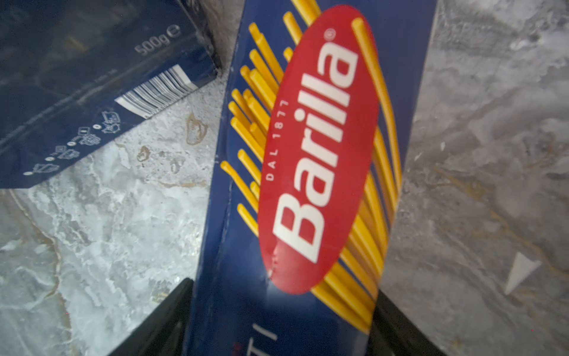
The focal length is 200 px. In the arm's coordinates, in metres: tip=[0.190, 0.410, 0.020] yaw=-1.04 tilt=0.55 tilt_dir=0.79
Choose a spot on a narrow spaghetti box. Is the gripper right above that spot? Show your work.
Narrow spaghetti box: at (307, 154)
Spot straight below the gripper: (271, 279)
Offset right in the image ~ 0.017 m
Offset up in the image ~ 0.054 m
Image right, in the arm's axes = (cos(yaw), sin(yaw)) = (cos(-1.04), sin(-1.04)) = (0.506, -0.862)
Image up, in the arm's axes = (-sin(yaw), cos(yaw)) = (0.862, 0.506)
Move = offset right * image right + offset up * image up = 0.017 * (0.506, -0.862) + 0.054 * (0.862, 0.506) = (0.055, 0.013) m
Target = tip + move = (0.190, 0.410) + (0.055, 0.013) = (0.245, 0.423) m
Distance to move = sqrt(0.055**2 + 0.013**2) = 0.057 m
Lined up (within 0.02 m)? 0.057 >= 0.02, so no
